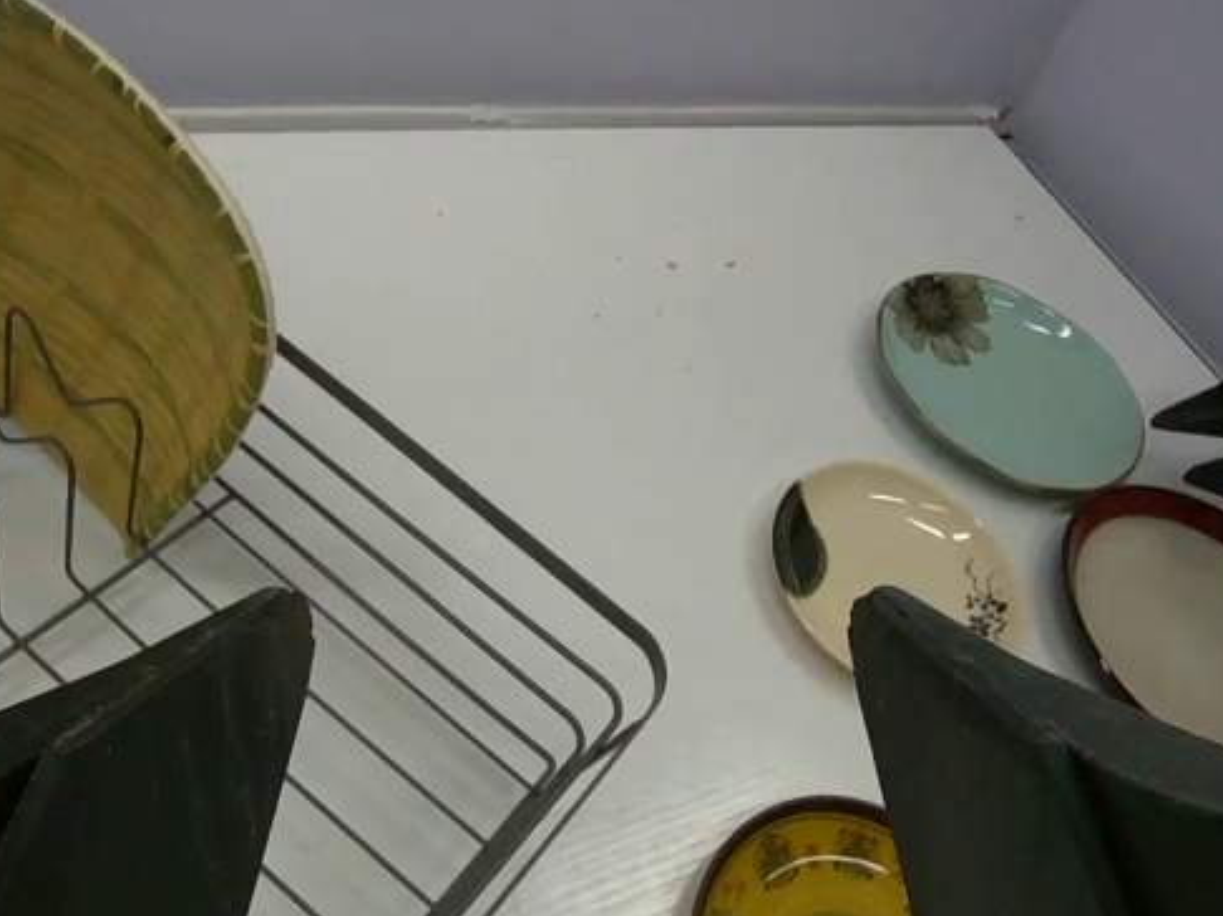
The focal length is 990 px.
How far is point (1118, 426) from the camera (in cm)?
66.5
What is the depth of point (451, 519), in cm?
49.0
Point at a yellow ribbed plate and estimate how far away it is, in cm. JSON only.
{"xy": [66, 202], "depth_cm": 35.5}
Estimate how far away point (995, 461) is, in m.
0.63
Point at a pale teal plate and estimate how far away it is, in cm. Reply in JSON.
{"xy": [1000, 376], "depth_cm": 68.2}
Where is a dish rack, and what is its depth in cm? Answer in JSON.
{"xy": [486, 685], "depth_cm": 44.3}
